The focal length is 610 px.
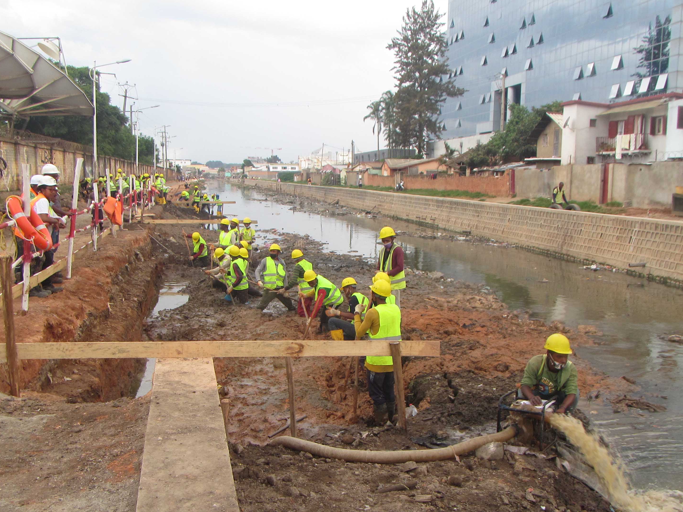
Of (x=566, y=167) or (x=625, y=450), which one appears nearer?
(x=625, y=450)

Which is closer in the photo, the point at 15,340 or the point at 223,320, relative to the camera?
the point at 15,340

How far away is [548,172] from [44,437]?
30.6m

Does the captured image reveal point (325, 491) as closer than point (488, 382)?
Yes

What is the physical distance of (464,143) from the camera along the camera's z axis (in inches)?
2653

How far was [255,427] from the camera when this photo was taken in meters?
7.51

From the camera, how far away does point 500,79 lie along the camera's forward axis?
2491 inches

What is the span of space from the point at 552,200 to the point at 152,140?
195ft

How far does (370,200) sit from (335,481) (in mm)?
48762

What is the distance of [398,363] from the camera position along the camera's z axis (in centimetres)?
581

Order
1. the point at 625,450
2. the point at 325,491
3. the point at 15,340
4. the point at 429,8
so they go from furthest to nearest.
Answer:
the point at 429,8, the point at 625,450, the point at 15,340, the point at 325,491

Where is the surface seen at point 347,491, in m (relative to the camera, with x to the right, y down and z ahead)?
(0.04, 1.68, 4.26)

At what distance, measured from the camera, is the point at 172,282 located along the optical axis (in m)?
18.5

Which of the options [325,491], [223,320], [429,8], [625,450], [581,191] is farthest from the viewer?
[429,8]

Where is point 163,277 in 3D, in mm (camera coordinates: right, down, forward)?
(-5468, 670, 18766)

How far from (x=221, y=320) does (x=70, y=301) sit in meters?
3.58

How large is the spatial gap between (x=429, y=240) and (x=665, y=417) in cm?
2288

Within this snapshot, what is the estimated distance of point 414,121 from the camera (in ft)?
213

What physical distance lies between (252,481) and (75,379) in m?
4.45

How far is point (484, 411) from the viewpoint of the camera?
729 cm

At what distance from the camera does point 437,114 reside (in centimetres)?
6582

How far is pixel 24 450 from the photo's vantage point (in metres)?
4.06

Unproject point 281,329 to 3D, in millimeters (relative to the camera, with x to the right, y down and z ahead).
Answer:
(-1123, 1381, 11287)
